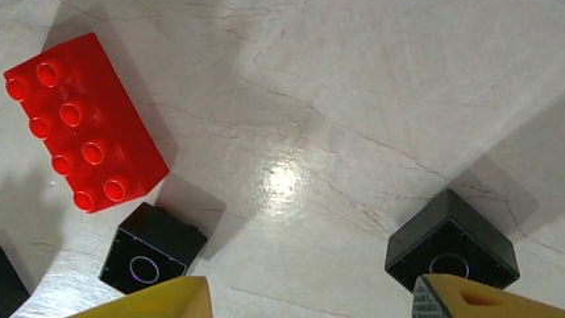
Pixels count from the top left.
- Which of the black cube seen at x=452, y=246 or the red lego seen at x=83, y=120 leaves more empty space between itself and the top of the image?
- the black cube
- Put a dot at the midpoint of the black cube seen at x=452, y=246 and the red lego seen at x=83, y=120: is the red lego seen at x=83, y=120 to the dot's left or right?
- left
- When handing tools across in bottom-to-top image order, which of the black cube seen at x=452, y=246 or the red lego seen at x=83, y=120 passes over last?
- the red lego
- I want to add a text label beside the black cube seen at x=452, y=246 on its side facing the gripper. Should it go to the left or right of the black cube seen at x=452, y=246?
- left
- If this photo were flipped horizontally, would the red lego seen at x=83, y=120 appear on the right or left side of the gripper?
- right
